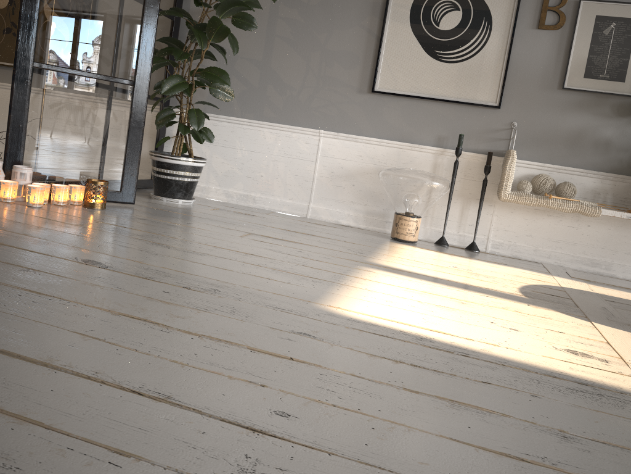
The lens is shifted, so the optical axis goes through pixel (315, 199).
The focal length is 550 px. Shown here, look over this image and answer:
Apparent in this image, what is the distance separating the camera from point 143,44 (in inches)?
114

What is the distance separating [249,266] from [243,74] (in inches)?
83.5

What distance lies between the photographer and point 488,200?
342 centimetres

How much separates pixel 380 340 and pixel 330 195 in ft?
7.53

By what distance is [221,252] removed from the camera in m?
2.19

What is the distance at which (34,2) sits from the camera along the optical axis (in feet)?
8.61

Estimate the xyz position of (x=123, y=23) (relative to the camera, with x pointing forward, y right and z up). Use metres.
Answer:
(2.84, -1.00, 0.92)

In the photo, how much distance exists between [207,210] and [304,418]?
2.43 m

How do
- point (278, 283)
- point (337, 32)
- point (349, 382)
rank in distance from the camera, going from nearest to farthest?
point (349, 382) → point (278, 283) → point (337, 32)

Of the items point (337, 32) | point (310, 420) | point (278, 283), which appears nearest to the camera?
point (310, 420)

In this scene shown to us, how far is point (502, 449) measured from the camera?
3.15ft

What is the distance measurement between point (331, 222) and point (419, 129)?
841 millimetres

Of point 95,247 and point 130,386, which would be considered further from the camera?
point 95,247

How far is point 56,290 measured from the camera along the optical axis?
141cm

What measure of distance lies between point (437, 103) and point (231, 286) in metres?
2.22

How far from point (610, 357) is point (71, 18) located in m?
2.73

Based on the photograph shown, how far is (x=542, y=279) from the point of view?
8.98 feet

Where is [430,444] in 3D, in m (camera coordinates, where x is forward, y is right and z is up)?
(0.93, 0.20, -0.42)

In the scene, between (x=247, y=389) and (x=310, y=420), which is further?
(x=247, y=389)

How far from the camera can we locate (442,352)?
1416 millimetres

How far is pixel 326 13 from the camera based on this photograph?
364 centimetres

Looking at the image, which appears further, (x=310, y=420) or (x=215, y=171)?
(x=215, y=171)

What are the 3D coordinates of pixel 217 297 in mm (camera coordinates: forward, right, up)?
(1580, -283, -282)
